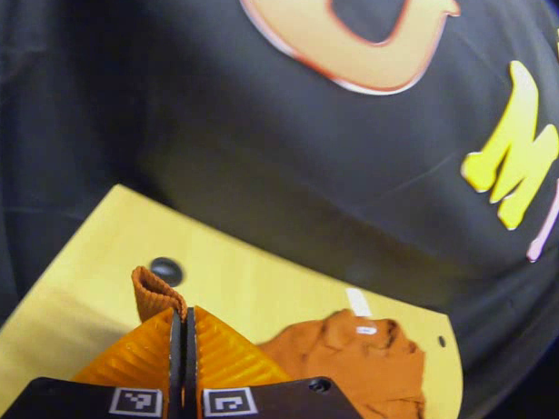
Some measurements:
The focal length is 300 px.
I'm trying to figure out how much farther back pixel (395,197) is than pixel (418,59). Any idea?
Measured from the camera, pixel (395,197) sits behind pixel (418,59) by 12.2 cm.
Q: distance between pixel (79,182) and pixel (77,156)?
The Euclidean distance from pixel (79,182) to pixel (77,156) measures 5.5 cm.
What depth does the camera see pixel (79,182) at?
Measured from the camera, pixel (79,182) is 37.4 cm away.
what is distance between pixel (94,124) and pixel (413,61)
From pixel (94,124) to pixel (413,61) it is 44.8 cm.
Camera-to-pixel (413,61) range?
From the look of it, pixel (413,61) is 31.5 cm from the camera.
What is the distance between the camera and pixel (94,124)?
The distance from the camera to pixel (94,124) comes out to 31.7 cm.
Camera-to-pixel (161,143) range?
The estimated depth of pixel (161,143) from the camera is 35.1 cm.
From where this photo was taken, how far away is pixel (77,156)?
The camera sees pixel (77,156) at a depth of 34.3 cm.
